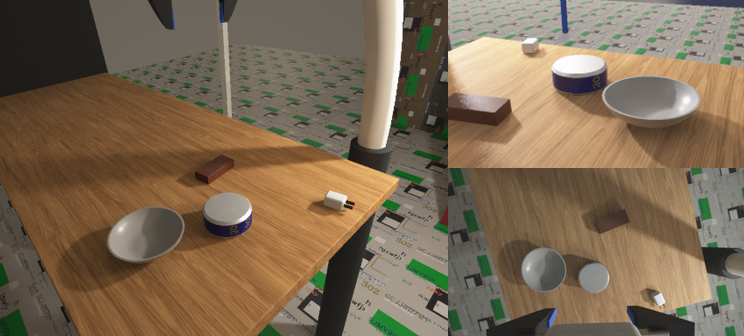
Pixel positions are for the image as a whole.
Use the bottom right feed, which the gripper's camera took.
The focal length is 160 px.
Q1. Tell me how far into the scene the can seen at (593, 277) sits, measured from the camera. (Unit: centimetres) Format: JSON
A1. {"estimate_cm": 42.8}

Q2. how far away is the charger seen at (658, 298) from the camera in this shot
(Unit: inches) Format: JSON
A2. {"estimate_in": 17.7}

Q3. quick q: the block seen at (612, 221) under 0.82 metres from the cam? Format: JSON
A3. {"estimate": true}

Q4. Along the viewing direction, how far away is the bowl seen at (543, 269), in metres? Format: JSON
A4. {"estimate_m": 0.453}

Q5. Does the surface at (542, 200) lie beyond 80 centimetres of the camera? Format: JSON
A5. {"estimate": false}

